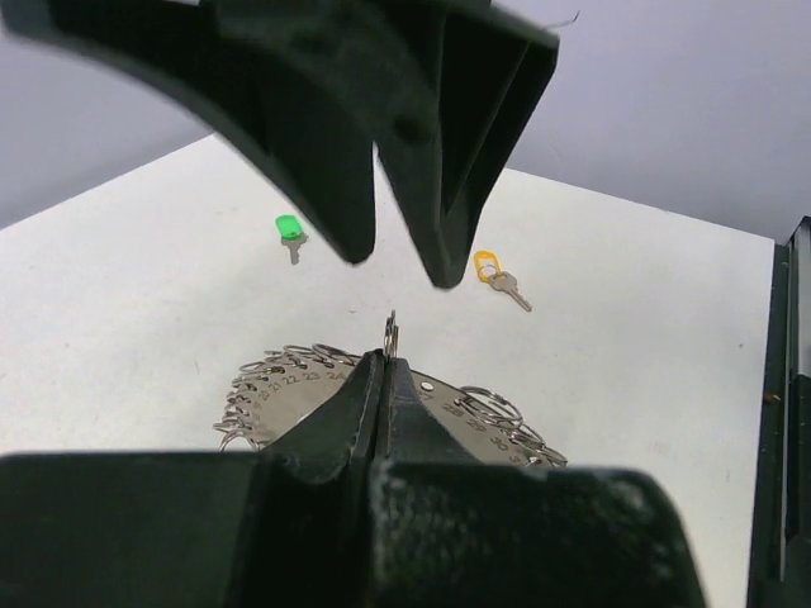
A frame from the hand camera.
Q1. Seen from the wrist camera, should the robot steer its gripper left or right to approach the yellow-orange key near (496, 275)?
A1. Right.

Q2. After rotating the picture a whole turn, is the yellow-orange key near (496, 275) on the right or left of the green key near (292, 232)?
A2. Right.

